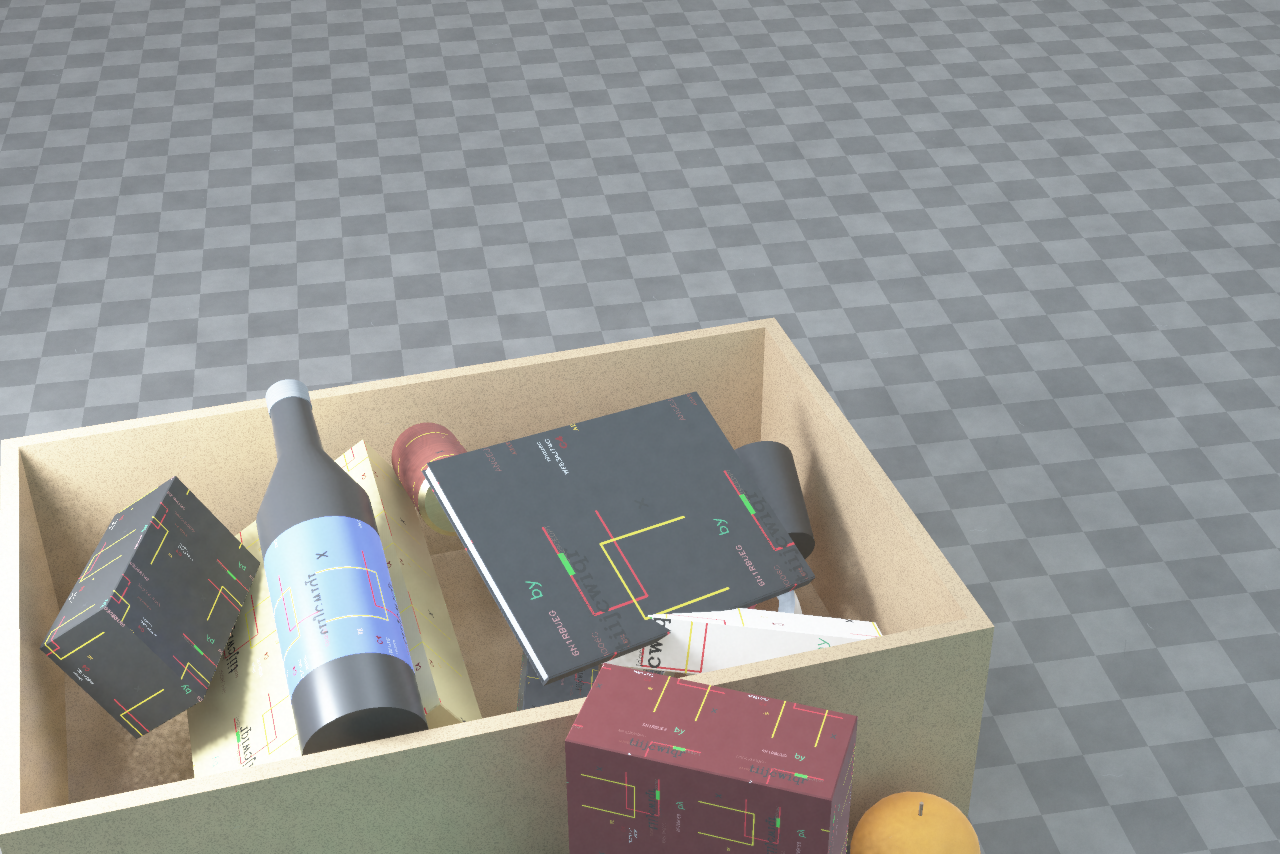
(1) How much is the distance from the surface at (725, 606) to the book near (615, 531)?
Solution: 0.091 meters
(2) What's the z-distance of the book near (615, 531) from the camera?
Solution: 1.184 meters
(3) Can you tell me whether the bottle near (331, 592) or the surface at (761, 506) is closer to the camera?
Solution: the bottle near (331, 592)
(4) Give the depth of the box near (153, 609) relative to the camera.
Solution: 1.143 meters
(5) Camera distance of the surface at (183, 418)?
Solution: 1.299 meters
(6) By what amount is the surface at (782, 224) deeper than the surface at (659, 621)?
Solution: 0.762 meters
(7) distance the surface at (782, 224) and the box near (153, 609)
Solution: 0.969 meters
